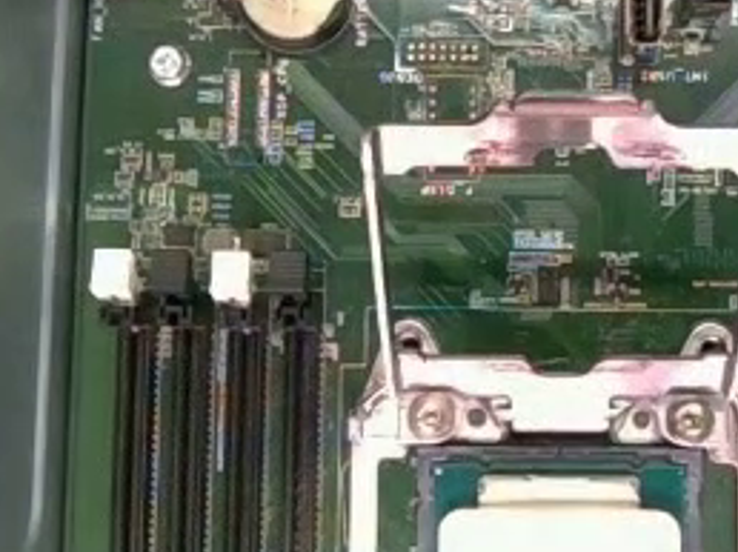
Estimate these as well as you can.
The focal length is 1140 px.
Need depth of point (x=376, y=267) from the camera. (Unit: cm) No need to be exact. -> 19
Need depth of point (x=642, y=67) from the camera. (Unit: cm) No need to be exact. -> 21
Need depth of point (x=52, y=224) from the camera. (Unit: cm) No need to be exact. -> 21
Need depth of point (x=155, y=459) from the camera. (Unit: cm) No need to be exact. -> 22
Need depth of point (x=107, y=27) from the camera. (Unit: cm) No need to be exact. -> 22
